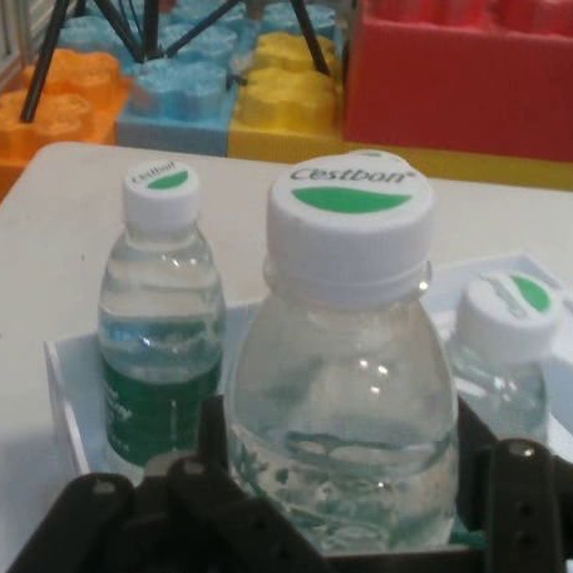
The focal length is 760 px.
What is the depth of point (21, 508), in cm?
40.8
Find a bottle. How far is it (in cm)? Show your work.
Location: (161, 301)
Endpoints: (99, 320), (223, 320)
Span in the image = 223 - 99 = 124 px
Physical span: about 5.7 cm
Depth = focal length * physical span / span in the image = 760 * 5.7 / 124 = 34.9 cm
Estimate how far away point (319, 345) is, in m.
0.15
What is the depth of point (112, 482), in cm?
13.4
